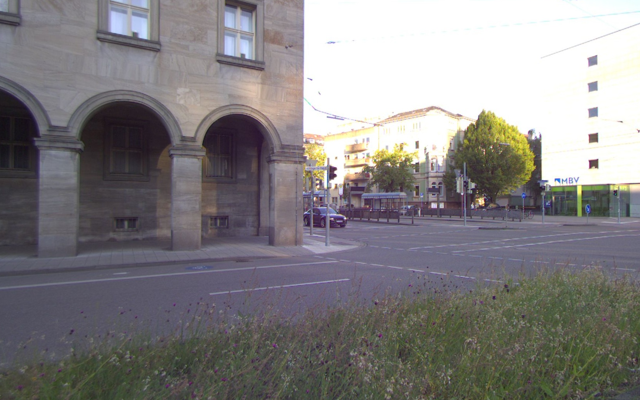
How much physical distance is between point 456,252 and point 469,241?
13.1 feet

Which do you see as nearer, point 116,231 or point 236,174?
point 116,231

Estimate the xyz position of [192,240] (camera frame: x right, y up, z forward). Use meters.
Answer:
(-4.42, -1.33, 13.53)

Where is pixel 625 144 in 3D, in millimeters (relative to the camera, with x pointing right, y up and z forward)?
(37819, 6576, 45258)

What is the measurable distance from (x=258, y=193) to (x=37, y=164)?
331 inches

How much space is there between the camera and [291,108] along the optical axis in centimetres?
1524

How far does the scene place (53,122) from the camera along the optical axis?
11760mm

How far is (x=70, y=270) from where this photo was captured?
10.1 metres

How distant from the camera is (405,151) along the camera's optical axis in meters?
60.3

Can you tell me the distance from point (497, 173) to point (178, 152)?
162ft

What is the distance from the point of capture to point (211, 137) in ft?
57.4

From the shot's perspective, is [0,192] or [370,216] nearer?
[0,192]

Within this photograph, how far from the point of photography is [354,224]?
2776 centimetres

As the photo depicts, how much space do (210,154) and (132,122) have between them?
10.8 ft

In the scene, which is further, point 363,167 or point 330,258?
point 363,167

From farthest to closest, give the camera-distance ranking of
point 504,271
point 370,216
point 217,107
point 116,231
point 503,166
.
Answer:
point 503,166
point 370,216
point 116,231
point 217,107
point 504,271

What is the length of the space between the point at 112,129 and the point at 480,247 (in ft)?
49.5

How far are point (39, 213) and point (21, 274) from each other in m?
2.64

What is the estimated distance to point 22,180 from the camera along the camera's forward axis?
14.2 m

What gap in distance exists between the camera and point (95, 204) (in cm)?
1525

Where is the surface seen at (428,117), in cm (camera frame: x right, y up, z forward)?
(1828, 1332, 6313)

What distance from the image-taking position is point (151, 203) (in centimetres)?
1613

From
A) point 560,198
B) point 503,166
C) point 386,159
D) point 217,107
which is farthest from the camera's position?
point 386,159
